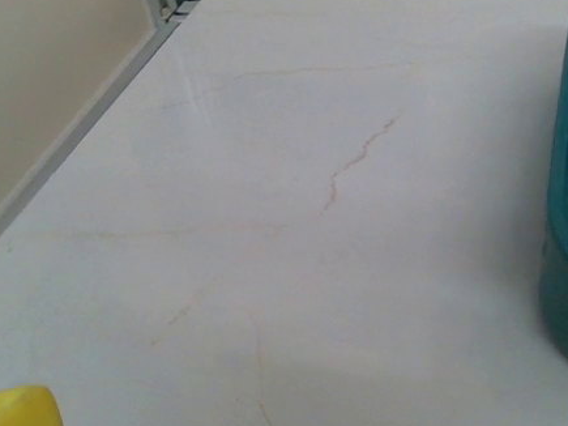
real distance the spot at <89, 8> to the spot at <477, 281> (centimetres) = 39.8
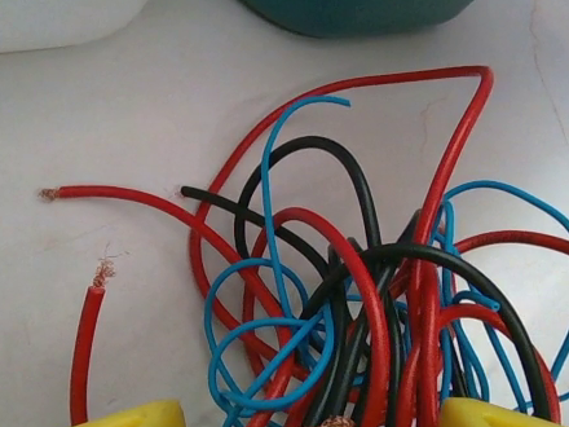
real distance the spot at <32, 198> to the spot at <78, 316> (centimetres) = 3.3
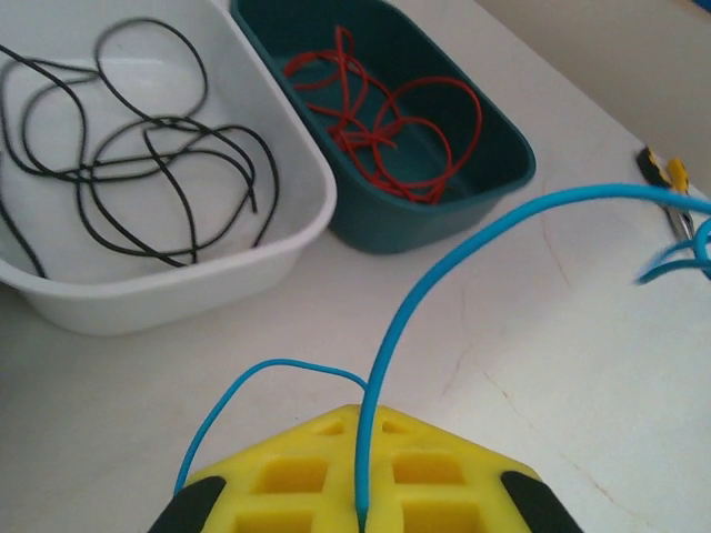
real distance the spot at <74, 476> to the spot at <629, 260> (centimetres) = 43.4
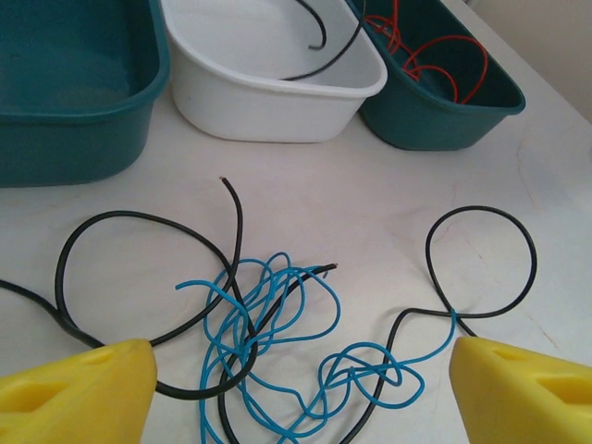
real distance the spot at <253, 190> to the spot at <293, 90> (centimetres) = 7.0
